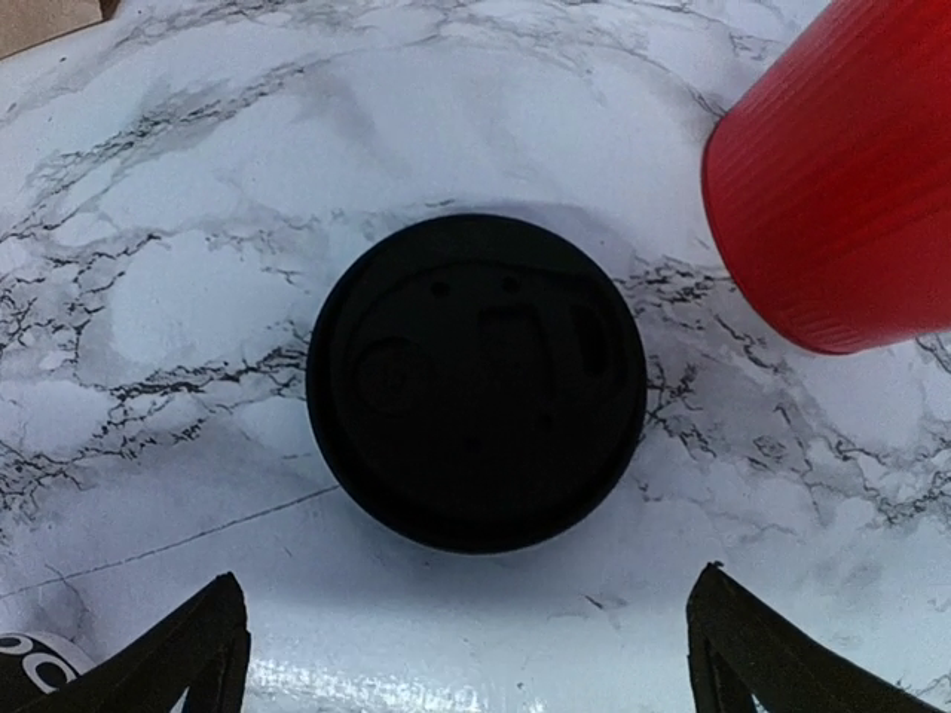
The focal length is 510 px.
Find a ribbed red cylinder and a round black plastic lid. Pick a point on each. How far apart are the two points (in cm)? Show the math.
Ribbed red cylinder: at (832, 165), depth ≈ 9.8 cm
Round black plastic lid: at (476, 398), depth ≈ 11.5 cm
Difference in the image plane ≈ 10.5 cm
Depth difference = 11.5 − 9.8 = 1.7 cm
Total distance = √(difference in the image plane² + depth difference²) = √(10.5² + 1.7²) = 10.6 cm
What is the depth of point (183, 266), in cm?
14.3
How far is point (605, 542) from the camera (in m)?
0.140
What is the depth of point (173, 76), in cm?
15.2
